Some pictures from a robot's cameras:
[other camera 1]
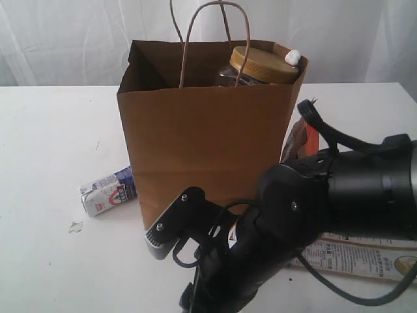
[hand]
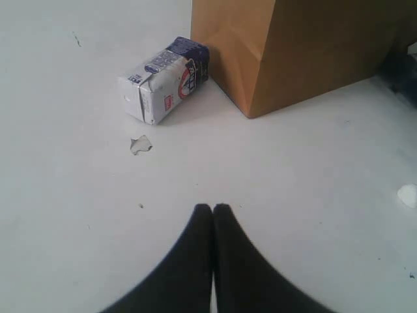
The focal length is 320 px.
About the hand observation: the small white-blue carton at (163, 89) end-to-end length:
4.3 in
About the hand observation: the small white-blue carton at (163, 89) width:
2.1 in
